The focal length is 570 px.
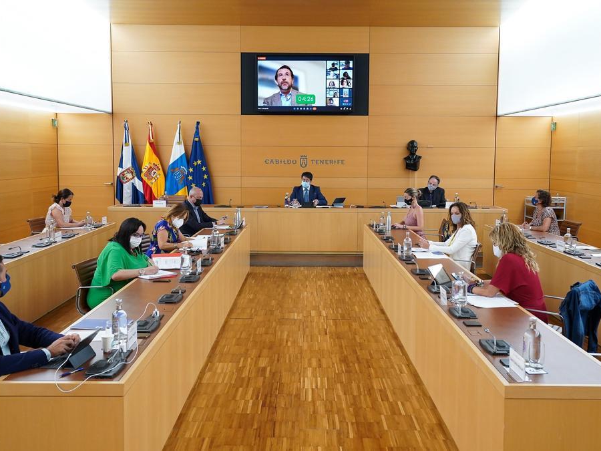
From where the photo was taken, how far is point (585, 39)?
25.4ft

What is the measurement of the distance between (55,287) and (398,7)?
6680mm

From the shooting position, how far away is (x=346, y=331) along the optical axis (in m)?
6.12

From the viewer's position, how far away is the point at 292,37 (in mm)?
10595

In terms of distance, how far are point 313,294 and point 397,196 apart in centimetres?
340

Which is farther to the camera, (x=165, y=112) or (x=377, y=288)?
(x=165, y=112)

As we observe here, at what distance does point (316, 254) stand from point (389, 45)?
4258mm

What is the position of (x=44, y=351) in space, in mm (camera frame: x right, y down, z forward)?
(-1263, 619, 2804)

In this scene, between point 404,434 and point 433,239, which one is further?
point 433,239

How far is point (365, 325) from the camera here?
630 centimetres

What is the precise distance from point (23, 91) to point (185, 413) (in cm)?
604

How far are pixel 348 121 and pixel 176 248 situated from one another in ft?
17.7

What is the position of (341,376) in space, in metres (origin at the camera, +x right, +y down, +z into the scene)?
(0.35, 1.29, 4.83)

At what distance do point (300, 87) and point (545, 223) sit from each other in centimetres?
499

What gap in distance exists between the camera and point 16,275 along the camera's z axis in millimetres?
5900

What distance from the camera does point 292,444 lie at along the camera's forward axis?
12.0 ft

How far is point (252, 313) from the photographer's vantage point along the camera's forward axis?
677 cm

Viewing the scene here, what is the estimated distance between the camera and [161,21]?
1031 centimetres

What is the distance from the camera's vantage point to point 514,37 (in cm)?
1011

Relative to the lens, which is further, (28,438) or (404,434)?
(404,434)

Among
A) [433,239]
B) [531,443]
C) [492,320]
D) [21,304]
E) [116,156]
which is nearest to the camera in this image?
[531,443]

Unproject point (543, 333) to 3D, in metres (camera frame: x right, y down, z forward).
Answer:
(1.47, 0.65, 3.41)

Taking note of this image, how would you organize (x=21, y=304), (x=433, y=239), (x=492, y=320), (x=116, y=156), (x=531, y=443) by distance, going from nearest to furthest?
(x=531, y=443) < (x=492, y=320) < (x=21, y=304) < (x=433, y=239) < (x=116, y=156)
